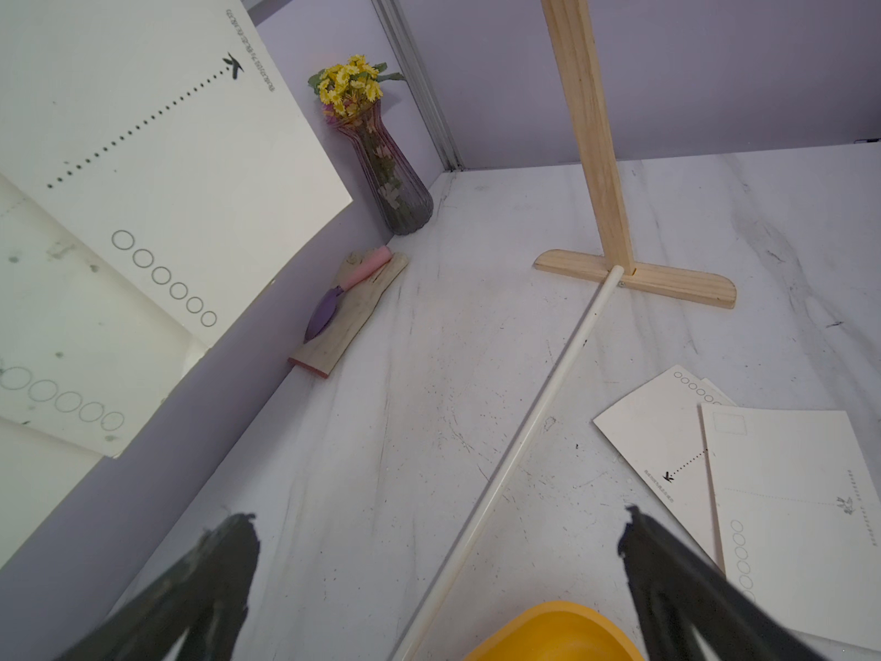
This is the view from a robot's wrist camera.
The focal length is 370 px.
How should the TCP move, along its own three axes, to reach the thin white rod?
left 1.9 centimetres, then down 25.3 centimetres, then forward 10.7 centimetres

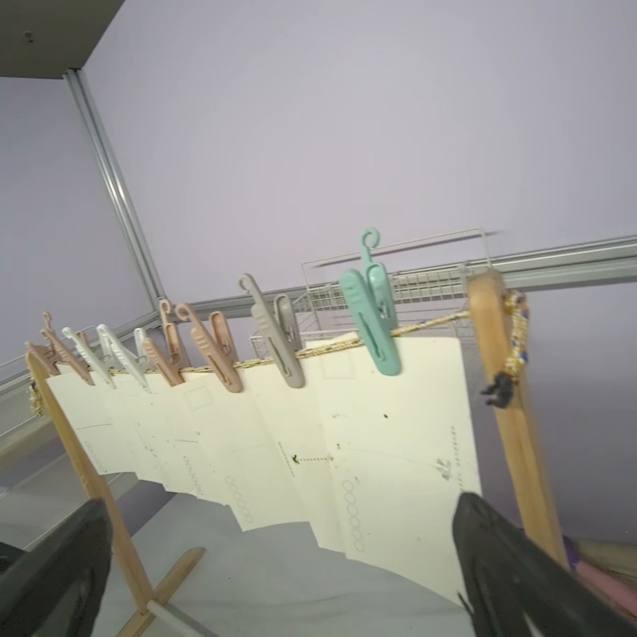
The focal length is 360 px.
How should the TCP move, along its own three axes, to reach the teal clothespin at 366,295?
right 4.5 centimetres, then up 1.2 centimetres, then forward 10.7 centimetres

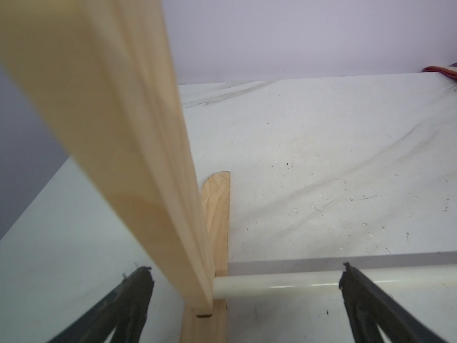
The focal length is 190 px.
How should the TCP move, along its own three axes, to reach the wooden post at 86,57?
left 2.5 centimetres, then up 8.9 centimetres, then back 2.9 centimetres

